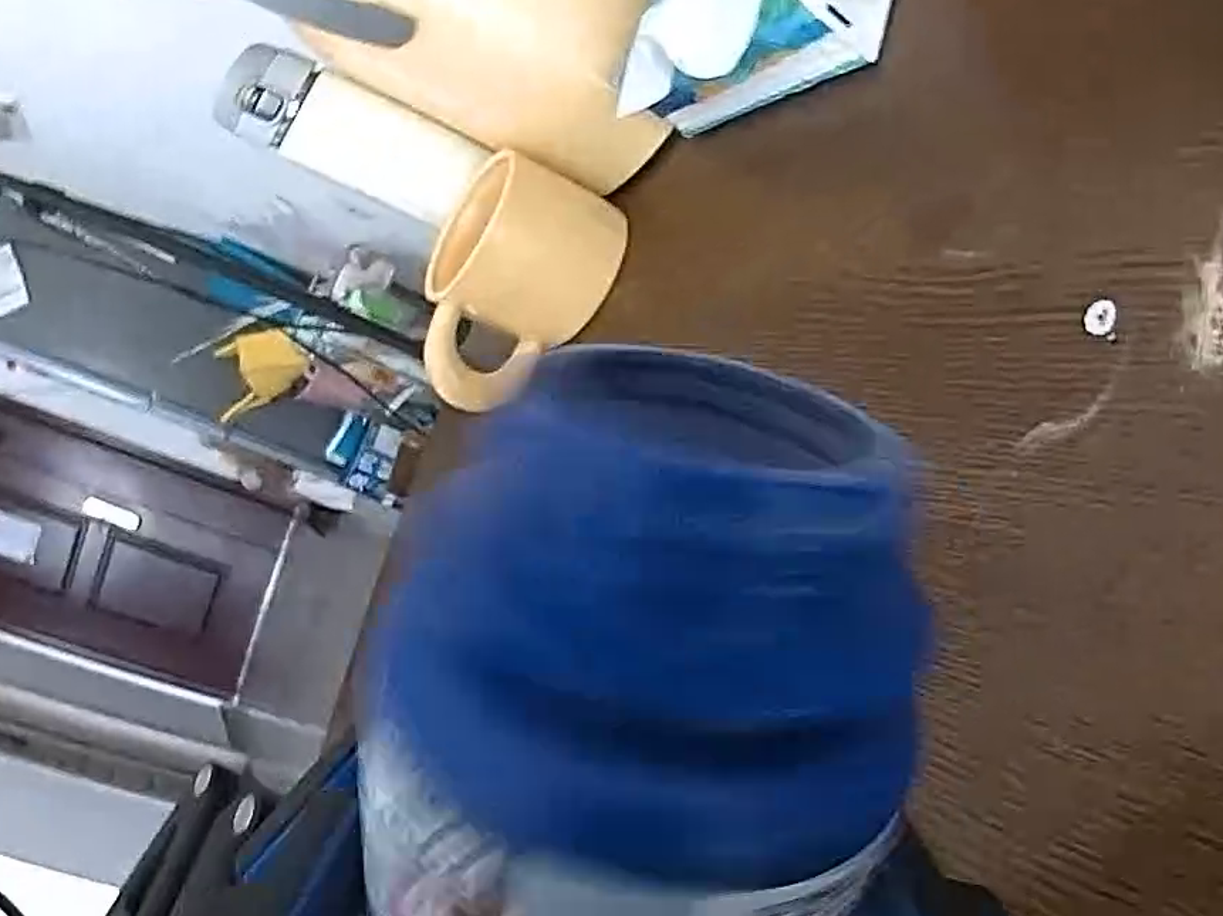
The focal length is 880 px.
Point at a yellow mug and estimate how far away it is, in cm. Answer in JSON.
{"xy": [526, 262], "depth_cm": 42.4}
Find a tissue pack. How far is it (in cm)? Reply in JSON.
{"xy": [777, 6], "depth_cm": 29.2}
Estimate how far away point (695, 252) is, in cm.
38.3
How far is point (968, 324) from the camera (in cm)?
23.8
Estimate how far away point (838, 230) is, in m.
0.30
